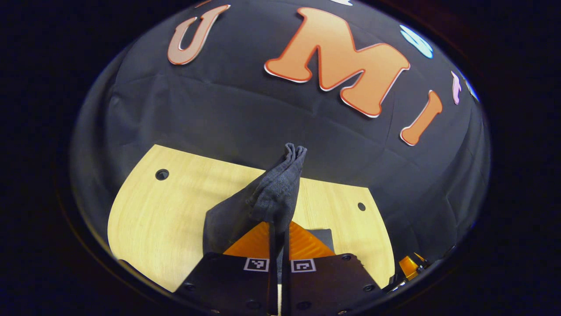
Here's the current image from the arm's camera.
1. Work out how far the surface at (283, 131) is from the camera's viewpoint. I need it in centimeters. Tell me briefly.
It's about 45.5 cm away.
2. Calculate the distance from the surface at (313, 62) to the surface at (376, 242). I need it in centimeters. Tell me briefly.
Best guess: 82.1 cm.
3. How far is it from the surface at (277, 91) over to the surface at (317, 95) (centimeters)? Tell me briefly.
About 11.3 cm, straight-line.
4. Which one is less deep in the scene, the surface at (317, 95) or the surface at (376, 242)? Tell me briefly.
The closer one is the surface at (317, 95).
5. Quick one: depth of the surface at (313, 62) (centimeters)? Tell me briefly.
The camera is 27.2 cm from the surface at (313, 62).
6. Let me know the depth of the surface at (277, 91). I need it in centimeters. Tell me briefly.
Maybe 34.9 cm.
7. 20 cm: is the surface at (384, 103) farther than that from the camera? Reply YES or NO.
YES
